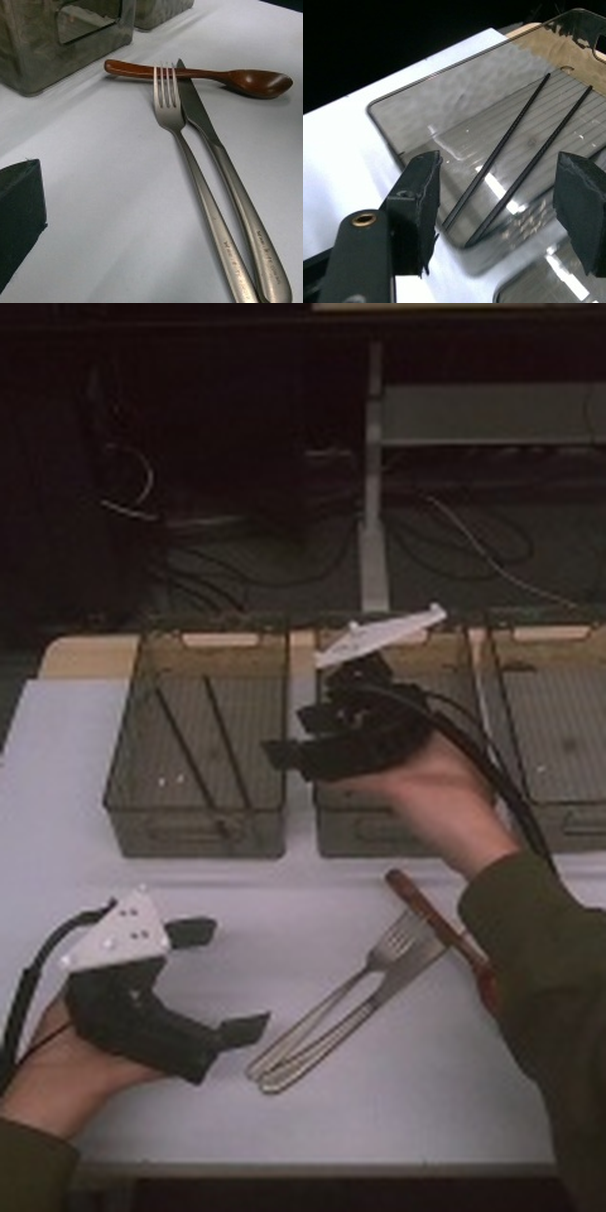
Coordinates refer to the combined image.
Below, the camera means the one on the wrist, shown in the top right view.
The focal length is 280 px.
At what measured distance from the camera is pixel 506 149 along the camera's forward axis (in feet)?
0.935

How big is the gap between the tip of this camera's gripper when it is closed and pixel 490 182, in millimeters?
156

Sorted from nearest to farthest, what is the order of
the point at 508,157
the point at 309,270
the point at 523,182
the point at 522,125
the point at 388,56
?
the point at 309,270 → the point at 523,182 → the point at 508,157 → the point at 522,125 → the point at 388,56

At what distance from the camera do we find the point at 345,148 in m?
0.324

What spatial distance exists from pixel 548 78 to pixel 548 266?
0.232 m

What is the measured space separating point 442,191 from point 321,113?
21.2 cm

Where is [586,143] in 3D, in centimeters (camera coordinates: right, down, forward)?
(13.6, -0.9, 27.5)

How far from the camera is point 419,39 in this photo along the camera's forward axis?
0.664m

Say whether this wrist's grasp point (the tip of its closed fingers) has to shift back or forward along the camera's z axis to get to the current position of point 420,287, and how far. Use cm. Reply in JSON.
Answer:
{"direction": "forward", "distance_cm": 10.6}

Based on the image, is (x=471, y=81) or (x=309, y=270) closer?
(x=309, y=270)

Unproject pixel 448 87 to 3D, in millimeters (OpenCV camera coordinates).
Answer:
(-5, -65, 281)

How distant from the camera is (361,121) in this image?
34.7cm

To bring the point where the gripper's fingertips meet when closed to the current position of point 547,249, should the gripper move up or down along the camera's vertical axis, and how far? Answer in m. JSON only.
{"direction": "down", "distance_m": 0.073}

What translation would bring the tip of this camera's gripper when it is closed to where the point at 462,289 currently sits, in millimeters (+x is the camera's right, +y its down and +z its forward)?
(-9, 100, 99)

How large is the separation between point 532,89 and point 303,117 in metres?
0.297

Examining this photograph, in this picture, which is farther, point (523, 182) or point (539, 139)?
point (539, 139)

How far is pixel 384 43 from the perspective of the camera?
612 millimetres

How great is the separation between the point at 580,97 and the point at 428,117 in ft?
0.589

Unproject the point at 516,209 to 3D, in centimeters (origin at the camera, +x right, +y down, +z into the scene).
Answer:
(5.6, 5.2, 24.4)

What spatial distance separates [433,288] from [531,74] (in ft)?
0.846

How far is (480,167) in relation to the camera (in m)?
0.277

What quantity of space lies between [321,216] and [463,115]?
17.9cm

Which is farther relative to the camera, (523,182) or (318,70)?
(318,70)

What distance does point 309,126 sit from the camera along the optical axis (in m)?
0.356

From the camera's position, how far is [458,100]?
0.976 ft

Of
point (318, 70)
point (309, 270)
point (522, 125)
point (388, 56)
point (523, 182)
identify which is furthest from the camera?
point (388, 56)

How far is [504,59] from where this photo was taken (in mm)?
297
